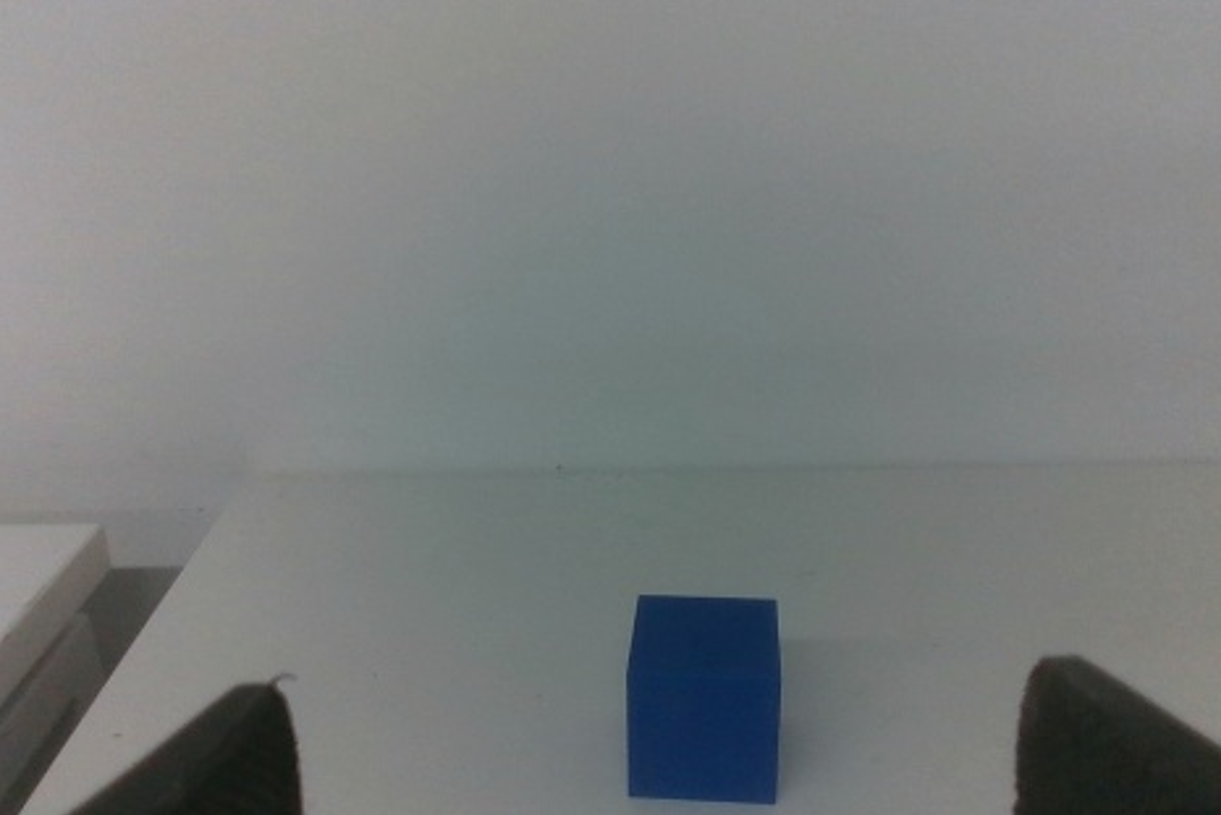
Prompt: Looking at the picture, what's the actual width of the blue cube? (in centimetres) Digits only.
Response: 4.9

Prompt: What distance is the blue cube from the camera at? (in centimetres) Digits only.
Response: 38.4

